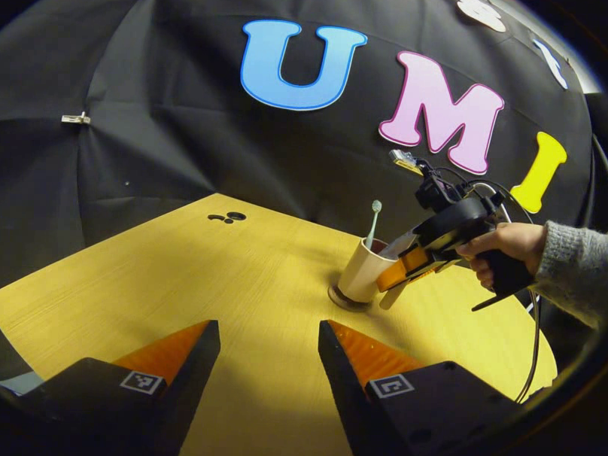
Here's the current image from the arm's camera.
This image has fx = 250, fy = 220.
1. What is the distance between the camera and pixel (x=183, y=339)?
It's about 4.5in away.
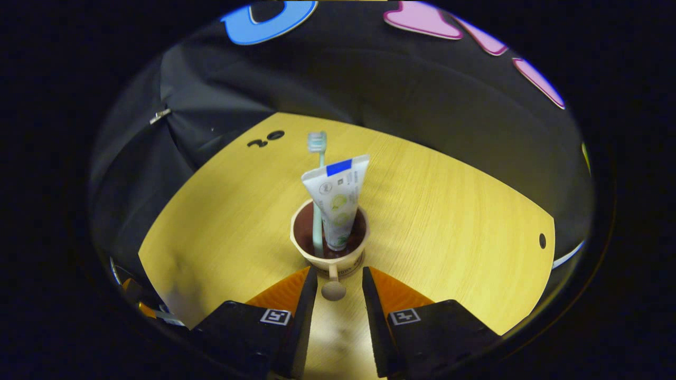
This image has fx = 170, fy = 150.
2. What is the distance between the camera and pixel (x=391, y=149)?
It's about 14.9in away.
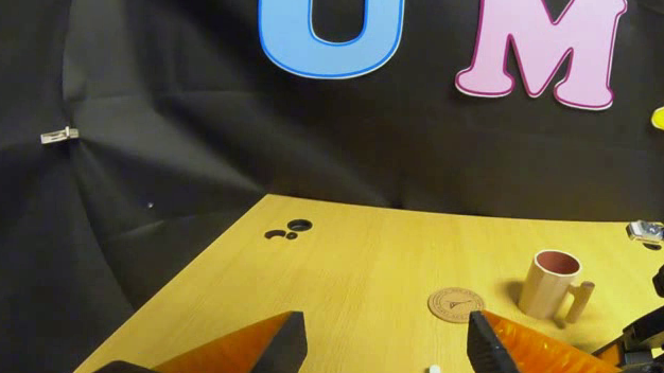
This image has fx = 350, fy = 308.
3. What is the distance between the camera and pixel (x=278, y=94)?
It's about 26.9in away.
